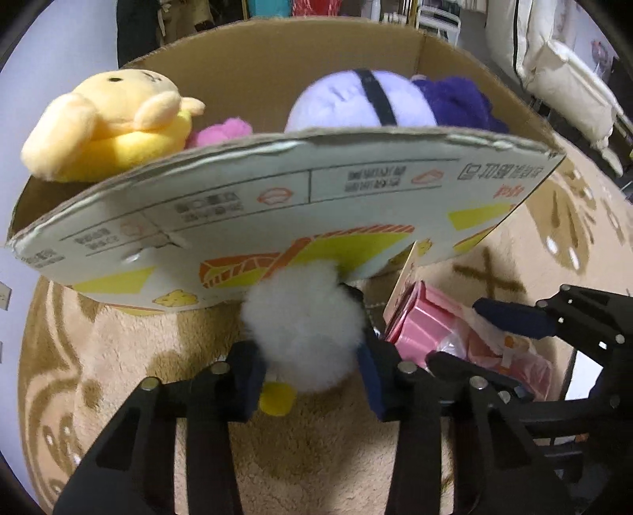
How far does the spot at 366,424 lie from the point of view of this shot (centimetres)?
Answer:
about 10.8 cm
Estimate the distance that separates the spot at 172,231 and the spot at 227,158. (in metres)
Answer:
about 0.032 m
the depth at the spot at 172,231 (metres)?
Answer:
about 0.064 m
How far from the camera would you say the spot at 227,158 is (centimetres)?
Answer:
about 4.6 cm
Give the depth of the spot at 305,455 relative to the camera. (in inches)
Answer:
about 3.9 in
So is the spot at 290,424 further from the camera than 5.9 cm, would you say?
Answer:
yes
